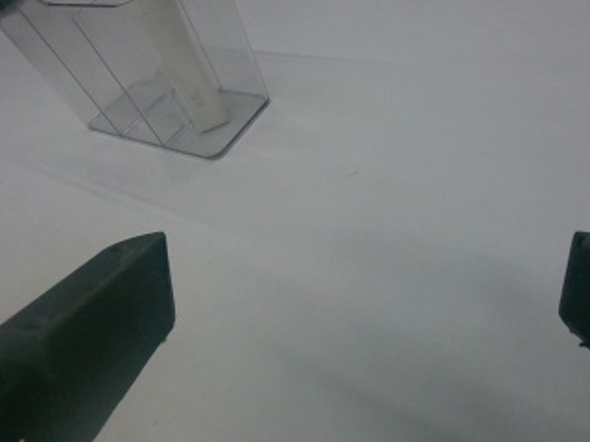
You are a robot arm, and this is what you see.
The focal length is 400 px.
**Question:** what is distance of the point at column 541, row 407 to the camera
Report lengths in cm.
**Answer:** 11.0 cm

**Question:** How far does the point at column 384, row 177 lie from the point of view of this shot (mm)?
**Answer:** 186 mm

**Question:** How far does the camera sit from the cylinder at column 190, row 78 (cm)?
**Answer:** 20.6 cm

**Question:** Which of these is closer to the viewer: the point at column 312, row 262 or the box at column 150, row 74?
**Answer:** the point at column 312, row 262

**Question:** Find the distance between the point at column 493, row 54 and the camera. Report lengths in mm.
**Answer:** 224 mm

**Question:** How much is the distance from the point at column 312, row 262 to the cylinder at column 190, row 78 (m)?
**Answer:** 0.114 m

